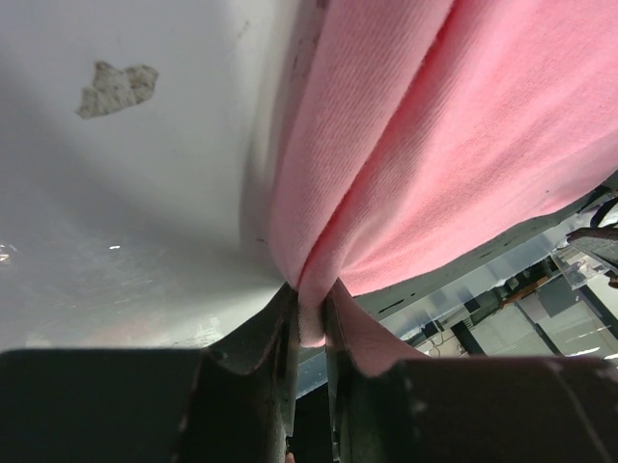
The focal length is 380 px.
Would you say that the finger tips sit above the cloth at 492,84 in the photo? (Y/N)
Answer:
N
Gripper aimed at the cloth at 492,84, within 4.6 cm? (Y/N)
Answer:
N
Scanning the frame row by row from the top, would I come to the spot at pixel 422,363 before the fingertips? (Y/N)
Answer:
N
